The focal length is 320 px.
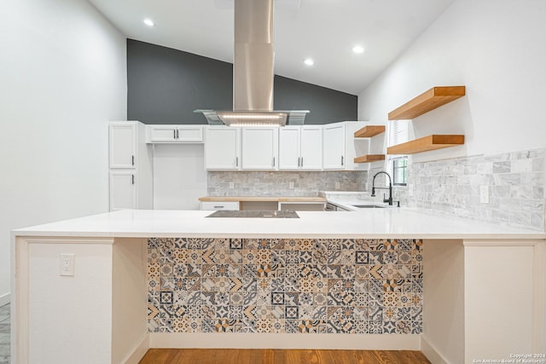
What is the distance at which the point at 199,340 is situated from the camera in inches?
86.5

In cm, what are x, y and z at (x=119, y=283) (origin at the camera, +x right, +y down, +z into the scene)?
(-84, 56, 177)

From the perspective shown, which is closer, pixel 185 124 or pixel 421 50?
pixel 421 50

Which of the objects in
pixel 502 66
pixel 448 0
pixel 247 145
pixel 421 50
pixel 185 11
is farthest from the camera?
pixel 247 145

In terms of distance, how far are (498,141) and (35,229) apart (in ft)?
8.71

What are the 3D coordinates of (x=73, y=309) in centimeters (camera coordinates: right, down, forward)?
(-104, 67, 168)

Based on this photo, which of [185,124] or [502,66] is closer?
[502,66]

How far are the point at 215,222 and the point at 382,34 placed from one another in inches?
103

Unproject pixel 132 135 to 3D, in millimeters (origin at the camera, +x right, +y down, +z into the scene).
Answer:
(-2125, -698, 4871)

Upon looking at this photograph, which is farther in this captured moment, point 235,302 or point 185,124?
point 185,124

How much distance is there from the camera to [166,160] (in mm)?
5461

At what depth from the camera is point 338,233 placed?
1.62 m

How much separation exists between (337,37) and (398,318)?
9.45 ft

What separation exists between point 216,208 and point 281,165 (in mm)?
1215

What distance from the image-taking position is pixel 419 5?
8.66ft

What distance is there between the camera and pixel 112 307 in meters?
1.69

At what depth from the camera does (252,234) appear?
1640 millimetres

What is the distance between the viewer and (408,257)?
2.17 meters

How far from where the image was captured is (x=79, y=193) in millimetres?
4199

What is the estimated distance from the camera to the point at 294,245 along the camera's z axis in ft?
7.14

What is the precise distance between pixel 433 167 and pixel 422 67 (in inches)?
39.1

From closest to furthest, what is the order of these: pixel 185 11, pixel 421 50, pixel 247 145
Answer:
pixel 421 50
pixel 185 11
pixel 247 145
